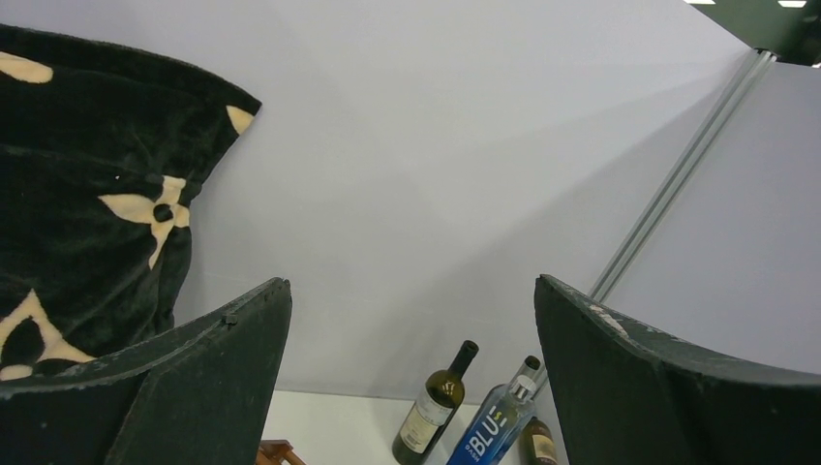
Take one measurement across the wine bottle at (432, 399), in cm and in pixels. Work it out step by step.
Physical size ≈ 6.8 cm
Edges: (420, 393), (454, 412)
Apparent size = sqrt((454 - 420)^2 + (412 - 393)^2) = 39 px
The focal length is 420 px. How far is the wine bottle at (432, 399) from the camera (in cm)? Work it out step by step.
Distance = focal length * physical size / apparent size = 420 * 6.8 / 39 = 73.2 cm
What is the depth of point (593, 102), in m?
0.746
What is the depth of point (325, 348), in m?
0.849
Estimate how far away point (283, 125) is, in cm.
62.6
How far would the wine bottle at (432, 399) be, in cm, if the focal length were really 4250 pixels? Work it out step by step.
Distance = focal length * physical size / apparent size = 4250 * 6.8 / 39 = 741.0 cm
